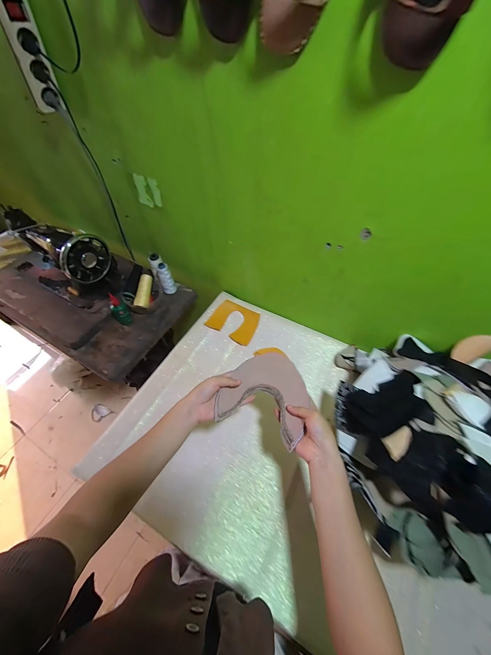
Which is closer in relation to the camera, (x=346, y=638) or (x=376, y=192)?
(x=346, y=638)

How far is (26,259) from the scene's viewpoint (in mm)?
906

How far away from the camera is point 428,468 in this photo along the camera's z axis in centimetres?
33.4

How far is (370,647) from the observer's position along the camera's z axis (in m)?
0.252

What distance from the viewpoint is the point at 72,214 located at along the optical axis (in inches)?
37.52

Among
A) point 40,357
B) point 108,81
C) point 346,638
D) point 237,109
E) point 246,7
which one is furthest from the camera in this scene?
point 40,357

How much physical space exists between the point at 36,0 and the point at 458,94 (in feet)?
2.453

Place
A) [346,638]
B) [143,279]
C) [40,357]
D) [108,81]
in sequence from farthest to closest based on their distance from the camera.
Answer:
[40,357]
[143,279]
[108,81]
[346,638]

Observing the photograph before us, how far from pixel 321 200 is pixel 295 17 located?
0.775 ft

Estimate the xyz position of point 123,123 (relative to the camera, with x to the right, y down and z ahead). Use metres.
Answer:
(-0.286, -0.479, 0.570)

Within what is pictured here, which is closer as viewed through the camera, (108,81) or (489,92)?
(489,92)

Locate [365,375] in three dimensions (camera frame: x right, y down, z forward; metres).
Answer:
(0.246, 0.099, 0.501)

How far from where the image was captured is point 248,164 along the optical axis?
0.493 metres

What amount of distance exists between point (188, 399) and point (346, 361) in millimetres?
432

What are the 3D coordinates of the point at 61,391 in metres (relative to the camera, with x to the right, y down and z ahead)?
(-1.023, 0.354, 1.354)

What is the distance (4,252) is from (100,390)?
0.844m

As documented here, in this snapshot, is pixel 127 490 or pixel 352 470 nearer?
pixel 127 490

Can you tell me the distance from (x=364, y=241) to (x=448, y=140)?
17.7 centimetres

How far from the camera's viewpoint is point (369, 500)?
38.8cm

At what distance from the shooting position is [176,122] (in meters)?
0.510

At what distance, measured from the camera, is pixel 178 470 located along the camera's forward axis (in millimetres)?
541

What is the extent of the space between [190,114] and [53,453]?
1.537m

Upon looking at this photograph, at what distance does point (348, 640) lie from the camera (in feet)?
0.858
